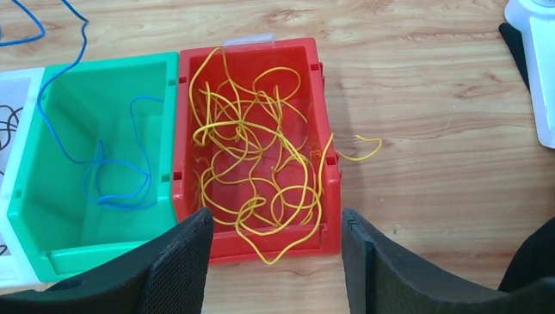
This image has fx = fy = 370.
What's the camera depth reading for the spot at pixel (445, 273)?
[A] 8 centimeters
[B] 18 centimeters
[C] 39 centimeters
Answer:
A
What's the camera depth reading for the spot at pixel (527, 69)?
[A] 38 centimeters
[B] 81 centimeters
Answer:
A
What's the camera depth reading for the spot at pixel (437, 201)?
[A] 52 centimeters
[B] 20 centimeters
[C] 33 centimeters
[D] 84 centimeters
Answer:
C
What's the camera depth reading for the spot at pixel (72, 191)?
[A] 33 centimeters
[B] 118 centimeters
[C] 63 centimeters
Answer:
A
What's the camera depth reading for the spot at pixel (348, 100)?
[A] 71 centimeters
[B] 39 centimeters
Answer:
B
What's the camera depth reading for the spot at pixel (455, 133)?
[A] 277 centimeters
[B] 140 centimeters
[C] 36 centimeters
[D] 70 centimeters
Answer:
C
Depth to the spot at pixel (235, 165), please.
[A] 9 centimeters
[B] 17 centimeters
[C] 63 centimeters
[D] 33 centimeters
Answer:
D
